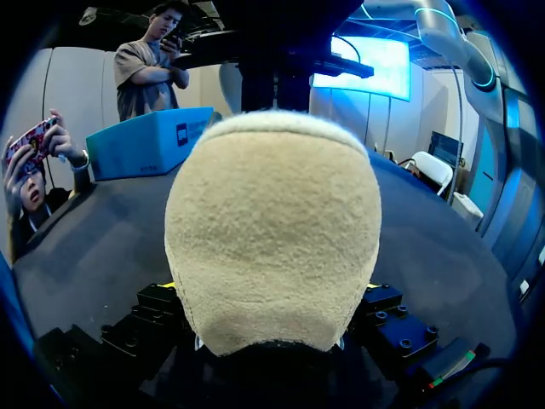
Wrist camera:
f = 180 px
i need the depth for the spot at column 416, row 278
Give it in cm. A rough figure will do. 12 cm.
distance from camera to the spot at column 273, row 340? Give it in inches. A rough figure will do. 2 in.
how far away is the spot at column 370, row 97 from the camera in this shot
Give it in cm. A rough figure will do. 160 cm.
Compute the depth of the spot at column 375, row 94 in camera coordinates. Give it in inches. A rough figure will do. 51 in.
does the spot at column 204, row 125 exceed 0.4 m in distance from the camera Yes.
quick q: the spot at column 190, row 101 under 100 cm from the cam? No.
